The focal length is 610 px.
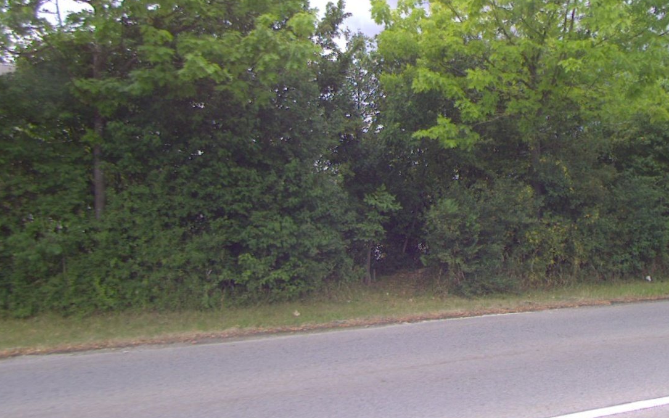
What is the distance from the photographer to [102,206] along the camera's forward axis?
9.28 m

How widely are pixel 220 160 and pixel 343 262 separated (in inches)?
122

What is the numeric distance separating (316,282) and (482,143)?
596 cm

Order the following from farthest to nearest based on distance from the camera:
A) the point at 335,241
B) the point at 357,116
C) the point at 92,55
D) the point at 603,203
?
the point at 603,203
the point at 357,116
the point at 335,241
the point at 92,55

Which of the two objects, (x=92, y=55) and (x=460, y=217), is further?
(x=460, y=217)

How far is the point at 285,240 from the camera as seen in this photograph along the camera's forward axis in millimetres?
10207

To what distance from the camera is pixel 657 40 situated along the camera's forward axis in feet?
32.0

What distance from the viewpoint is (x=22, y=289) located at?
8903 millimetres

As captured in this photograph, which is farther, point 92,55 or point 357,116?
point 357,116

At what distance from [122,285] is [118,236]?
2.33 ft

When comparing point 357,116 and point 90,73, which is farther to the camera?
point 357,116

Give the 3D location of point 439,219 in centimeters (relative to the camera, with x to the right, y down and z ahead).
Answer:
(199, 18, 1134)

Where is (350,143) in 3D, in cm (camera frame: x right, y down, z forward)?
(37, -140, 1349)

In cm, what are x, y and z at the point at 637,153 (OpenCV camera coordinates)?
(713, -126, 1391)

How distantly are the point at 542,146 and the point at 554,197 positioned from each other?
1.21 m

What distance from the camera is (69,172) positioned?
29.7 ft

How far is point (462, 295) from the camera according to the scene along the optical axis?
9457mm

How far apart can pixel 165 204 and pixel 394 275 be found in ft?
15.9

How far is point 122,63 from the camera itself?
9.84 meters

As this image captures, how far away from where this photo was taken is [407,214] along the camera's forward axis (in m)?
14.4

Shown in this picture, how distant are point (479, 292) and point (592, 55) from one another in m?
4.43

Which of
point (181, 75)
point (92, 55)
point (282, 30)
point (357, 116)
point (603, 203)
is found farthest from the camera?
point (603, 203)

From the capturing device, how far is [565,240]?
12.5m
